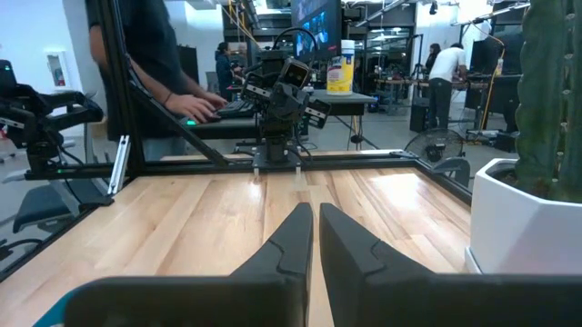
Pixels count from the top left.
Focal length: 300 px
Looking through the camera, the point at <127, 175> is about 751 mm away.
The camera sees the point at <361, 114> at a depth of 1166 mm.
Depth-wise, of the point at <557, 84> and the point at <103, 289>, the nearer is the point at <103, 289>.
The z-distance from the camera to the point at <566, 182> is 278 mm.
Of the two, the point at <549, 61> and the point at <142, 193>, the one nearest the camera is the point at <549, 61>.
The actual distance between the point at <361, 114> and the point at <127, 175> is close to 844 mm.
